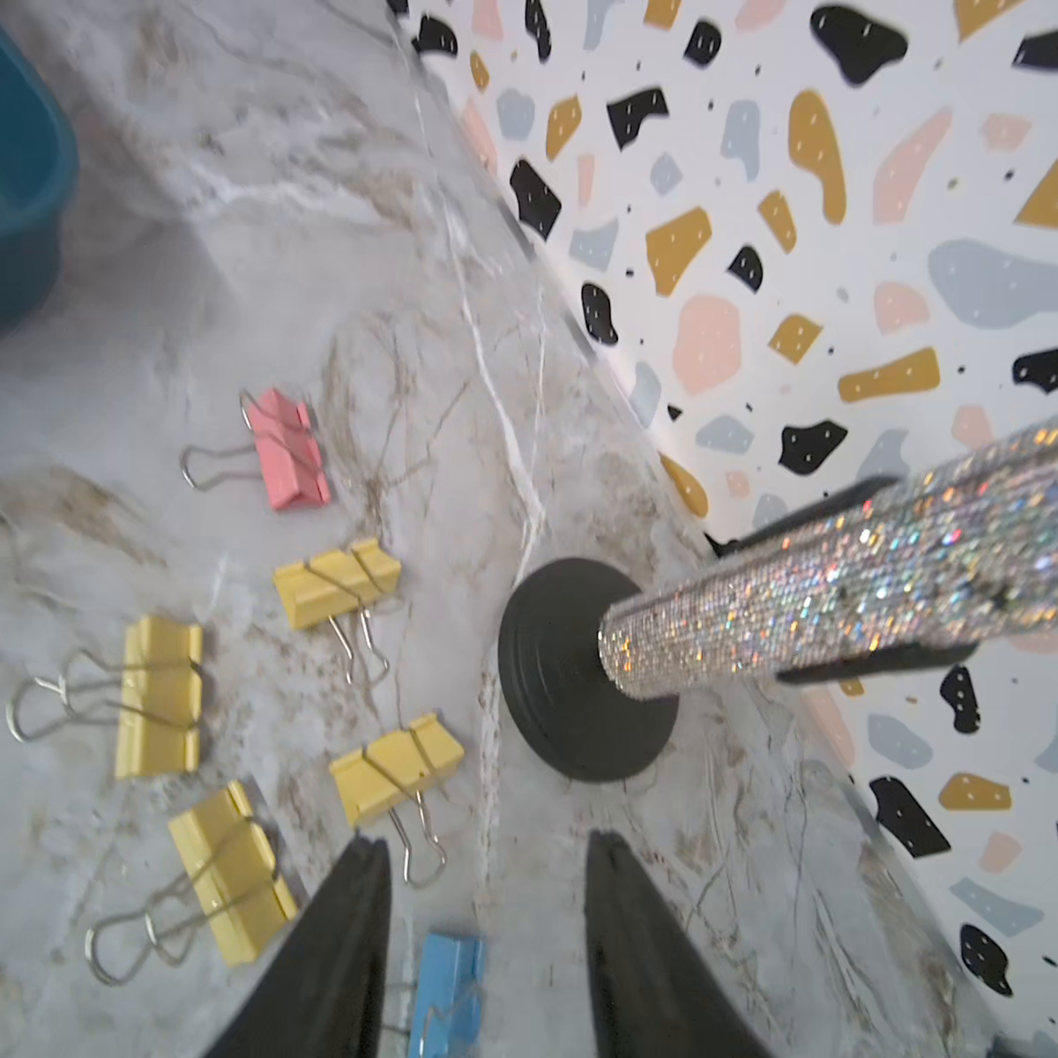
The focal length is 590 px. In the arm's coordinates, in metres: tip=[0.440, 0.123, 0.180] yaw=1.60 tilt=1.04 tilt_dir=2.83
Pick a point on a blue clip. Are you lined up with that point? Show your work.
Blue clip: pixel (451, 957)
Spot straight below the gripper: (276, 860)
Error right in the picture ≈ 0.068 m
Error up in the picture ≈ -0.030 m
Picture right, in the arm's axes = (cos(yaw), sin(yaw)) = (cos(1.60), sin(1.60)) = (-0.029, 1.000)
Picture up, in the arm's axes = (-sin(yaw), cos(yaw)) = (-1.000, -0.029)
Move = error right × picture right + error up × picture up = 0.068 × (-0.029, 1.000) + (-0.030) × (-1.000, -0.029) = (0.028, 0.069) m
Goal = tip + move = (0.440, 0.123) + (0.028, 0.069) = (0.468, 0.192) m
Distance to move = √(0.028² + 0.069²) = 0.074 m
Lined up (within 0.02 m)? 0.074 ≥ 0.02, so no
